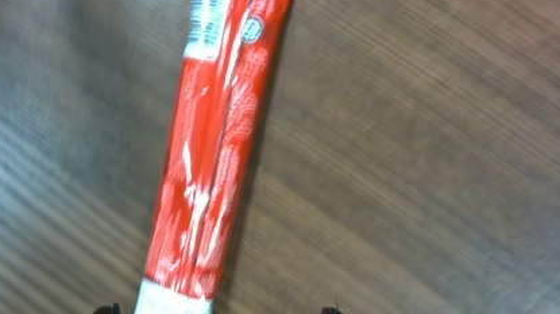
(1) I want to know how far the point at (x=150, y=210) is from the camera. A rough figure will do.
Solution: Approx. 16cm.
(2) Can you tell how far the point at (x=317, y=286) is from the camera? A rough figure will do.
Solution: Approx. 16cm.
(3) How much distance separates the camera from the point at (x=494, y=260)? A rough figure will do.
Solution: Approx. 16cm.
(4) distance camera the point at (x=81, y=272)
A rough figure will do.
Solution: Approx. 17cm.
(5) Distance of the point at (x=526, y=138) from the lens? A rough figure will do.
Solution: Approx. 15cm.
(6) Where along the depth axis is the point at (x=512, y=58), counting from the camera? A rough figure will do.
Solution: Approx. 15cm.
